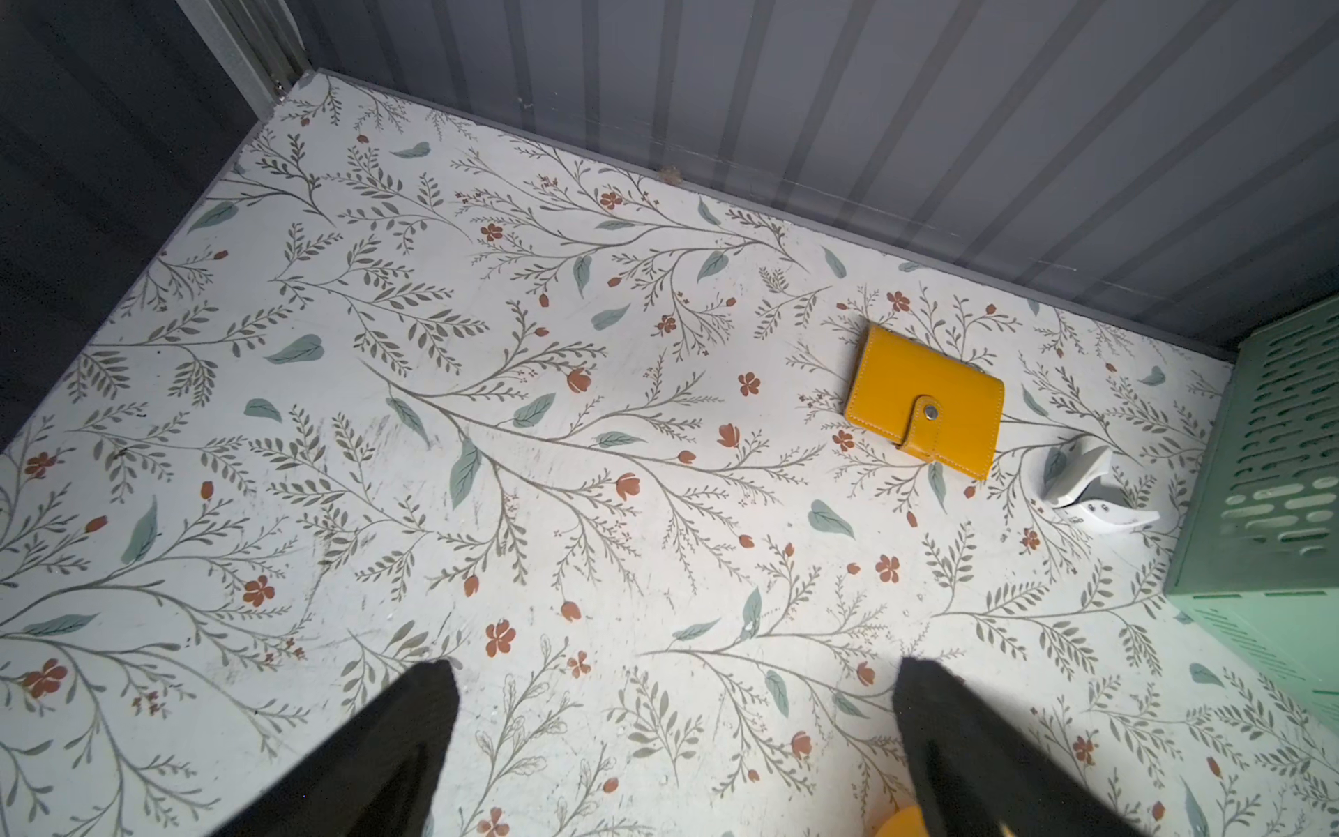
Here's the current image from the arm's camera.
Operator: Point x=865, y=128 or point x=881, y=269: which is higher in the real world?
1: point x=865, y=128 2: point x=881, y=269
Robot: 1
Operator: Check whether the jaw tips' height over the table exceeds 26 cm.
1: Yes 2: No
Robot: 2
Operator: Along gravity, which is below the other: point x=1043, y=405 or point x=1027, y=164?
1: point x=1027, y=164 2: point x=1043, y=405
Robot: 2
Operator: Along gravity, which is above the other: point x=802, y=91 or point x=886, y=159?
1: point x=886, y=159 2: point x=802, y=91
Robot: 2
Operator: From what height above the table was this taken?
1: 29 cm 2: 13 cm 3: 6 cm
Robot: 1
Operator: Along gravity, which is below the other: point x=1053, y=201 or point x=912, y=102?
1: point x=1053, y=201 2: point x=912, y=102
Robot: 1
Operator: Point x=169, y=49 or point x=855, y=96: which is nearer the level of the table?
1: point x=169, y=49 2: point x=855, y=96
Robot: 1
